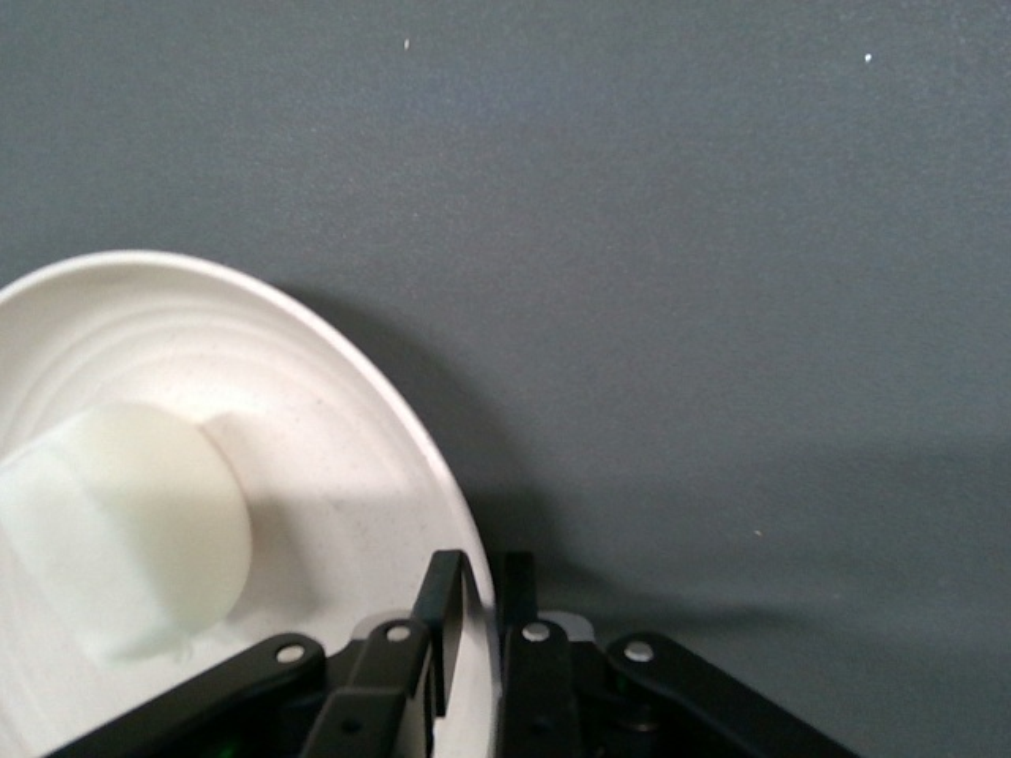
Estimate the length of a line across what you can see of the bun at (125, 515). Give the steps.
Real size ≈ 6.0 cm
Opposite edges: (63, 422), (203, 631)
Size in the image = √((203 - 63)² + (631 - 422)²) = 252 px
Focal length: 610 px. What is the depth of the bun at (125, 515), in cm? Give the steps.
Depth = focal length · real size / size in the image = 610 · 6.0 / 252 = 14.5 cm
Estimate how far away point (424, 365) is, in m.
0.163
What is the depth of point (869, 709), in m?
0.144
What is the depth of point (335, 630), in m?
0.172
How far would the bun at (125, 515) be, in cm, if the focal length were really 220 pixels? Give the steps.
Depth = focal length · real size / size in the image = 220 · 6.0 / 252 = 5.2 cm
